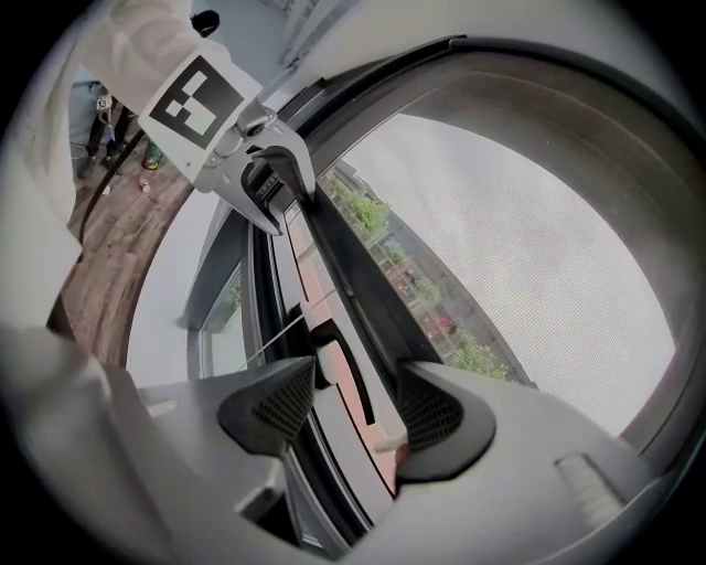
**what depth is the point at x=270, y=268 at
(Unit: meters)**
Around 0.268 meters

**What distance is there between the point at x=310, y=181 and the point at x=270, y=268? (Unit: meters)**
Around 0.160 meters

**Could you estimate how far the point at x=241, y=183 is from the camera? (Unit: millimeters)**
Around 131 millimeters

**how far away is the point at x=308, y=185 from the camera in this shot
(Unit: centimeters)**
Around 18.8 centimeters

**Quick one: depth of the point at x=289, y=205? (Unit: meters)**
Around 0.422 meters

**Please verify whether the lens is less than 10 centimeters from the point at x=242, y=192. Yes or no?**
No

